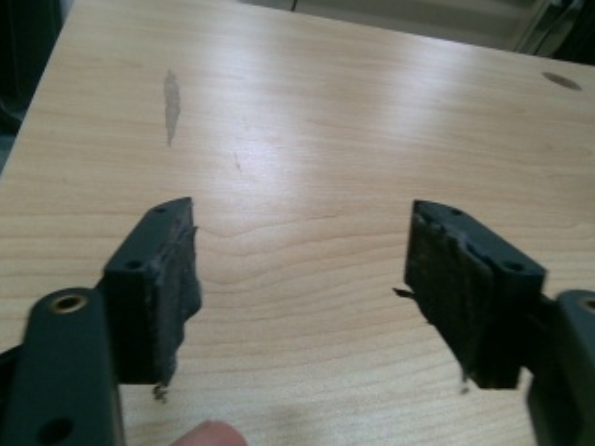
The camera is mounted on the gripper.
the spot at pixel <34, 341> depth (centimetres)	5.5
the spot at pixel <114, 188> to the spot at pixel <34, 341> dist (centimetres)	13.8
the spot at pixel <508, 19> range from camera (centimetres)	154.7
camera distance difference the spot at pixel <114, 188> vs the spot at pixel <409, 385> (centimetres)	3.2
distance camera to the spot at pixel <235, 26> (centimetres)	37.6
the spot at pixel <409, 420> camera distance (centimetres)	14.0
